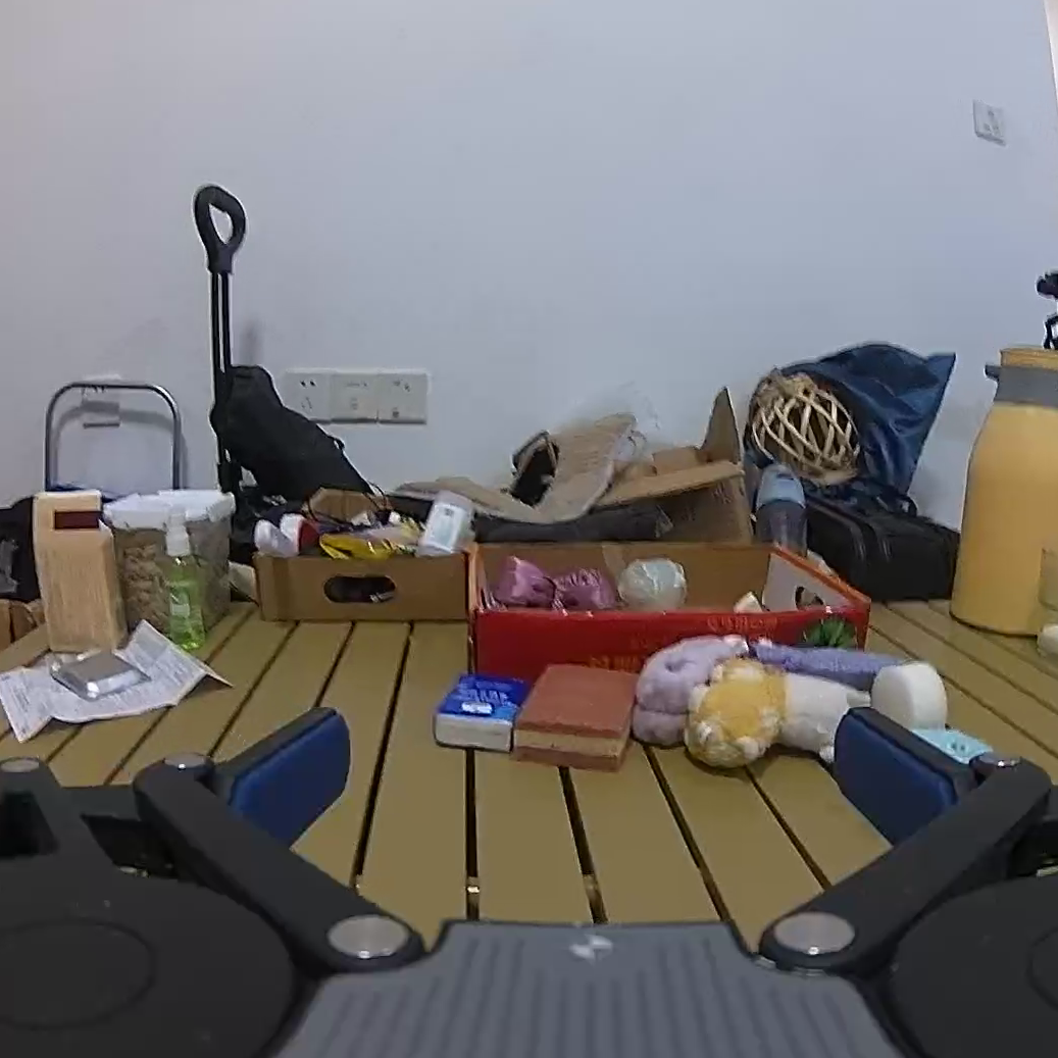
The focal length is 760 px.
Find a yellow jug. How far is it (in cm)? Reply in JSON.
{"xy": [1009, 547], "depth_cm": 71.5}
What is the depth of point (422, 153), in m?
1.195
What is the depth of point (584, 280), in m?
1.279
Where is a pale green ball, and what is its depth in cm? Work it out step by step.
Pixel: (652, 582)
Opposite edges: (617, 586), (686, 582)
Apparent size = sqrt((686 - 617)^2 + (586 - 582)^2) = 69 px
Physical size ≈ 6.8 cm
Distance from the camera = focal length * physical size / apparent size = 760 * 6.8 / 69 = 74.9 cm
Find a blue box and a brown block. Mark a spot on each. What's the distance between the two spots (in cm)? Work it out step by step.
Blue box: pixel (483, 708), depth ≈ 48.6 cm
Brown block: pixel (581, 714), depth ≈ 47.6 cm
Offset in the image plane ≈ 6.4 cm
Depth offset = 48.6 - 47.6 = 1.0 cm
Distance = sqrt(offset in the image plane^2 + depth offset^2) = sqrt(6.4^2 + 1.0^2) = 6.5 cm
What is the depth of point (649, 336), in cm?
131.4
